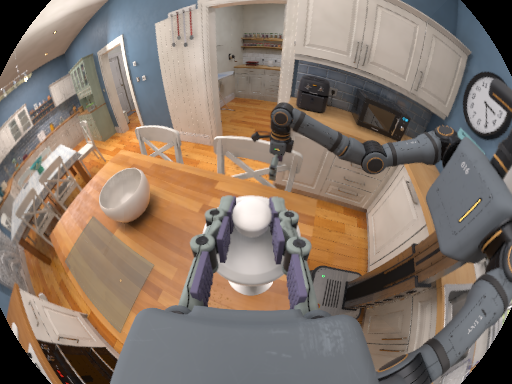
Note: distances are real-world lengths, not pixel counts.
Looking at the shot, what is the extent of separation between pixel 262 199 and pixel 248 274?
0.083m

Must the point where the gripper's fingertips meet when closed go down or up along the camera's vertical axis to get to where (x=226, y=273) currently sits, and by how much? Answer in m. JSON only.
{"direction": "down", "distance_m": 0.048}

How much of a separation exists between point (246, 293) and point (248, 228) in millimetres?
194

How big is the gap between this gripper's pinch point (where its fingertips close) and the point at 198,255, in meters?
0.063

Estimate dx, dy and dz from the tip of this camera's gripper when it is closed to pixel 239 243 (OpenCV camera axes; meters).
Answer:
(-0.012, 0.025, 0.010)

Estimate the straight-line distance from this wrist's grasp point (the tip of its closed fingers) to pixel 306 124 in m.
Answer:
0.404

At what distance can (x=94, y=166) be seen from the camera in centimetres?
224.0

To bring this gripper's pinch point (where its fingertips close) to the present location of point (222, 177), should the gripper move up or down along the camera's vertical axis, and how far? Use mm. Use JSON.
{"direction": "up", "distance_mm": 85}

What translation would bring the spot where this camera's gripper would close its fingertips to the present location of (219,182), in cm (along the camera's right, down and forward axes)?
(-15.2, -6.2, 57.2)

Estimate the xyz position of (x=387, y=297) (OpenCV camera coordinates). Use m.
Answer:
(0.632, 0.507, 0.524)

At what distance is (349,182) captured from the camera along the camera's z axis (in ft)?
4.807

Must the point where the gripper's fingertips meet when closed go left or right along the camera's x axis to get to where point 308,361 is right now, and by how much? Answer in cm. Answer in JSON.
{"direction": "right", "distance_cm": 1.7}

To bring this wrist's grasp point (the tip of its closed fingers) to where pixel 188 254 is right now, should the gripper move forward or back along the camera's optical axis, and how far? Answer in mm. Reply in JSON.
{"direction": "forward", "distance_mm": 358}

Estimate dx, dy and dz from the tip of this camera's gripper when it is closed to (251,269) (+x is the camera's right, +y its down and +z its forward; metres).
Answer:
(-0.001, 0.044, -0.005)

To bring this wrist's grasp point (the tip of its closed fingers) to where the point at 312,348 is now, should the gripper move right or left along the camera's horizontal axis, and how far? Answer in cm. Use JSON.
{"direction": "right", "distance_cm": 1.9}

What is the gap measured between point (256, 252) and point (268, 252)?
1.1cm

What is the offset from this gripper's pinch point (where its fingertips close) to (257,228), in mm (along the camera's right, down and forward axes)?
(4, 5, -15)

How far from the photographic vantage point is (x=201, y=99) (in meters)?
1.960

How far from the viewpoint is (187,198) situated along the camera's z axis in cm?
64.8

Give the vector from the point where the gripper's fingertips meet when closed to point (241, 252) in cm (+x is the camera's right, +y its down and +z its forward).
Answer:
(-1.0, 3.2, 0.4)
